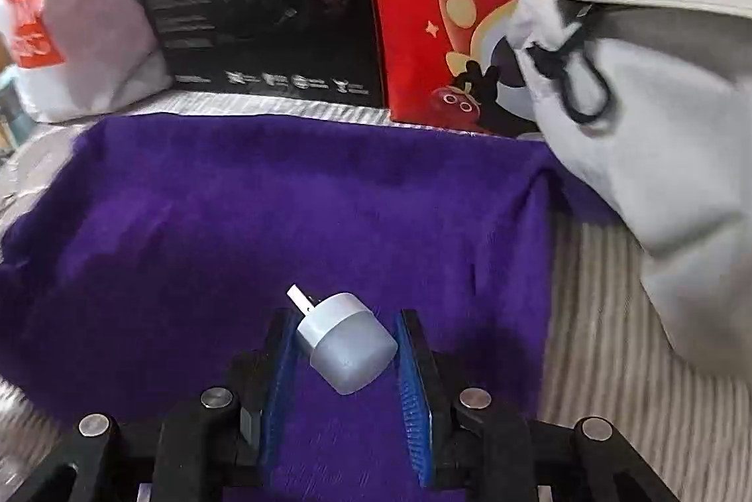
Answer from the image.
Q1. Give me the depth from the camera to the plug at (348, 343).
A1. Depth: 10.3 centimeters.

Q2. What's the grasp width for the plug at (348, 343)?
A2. The plug at (348, 343): about 2.1 centimeters.

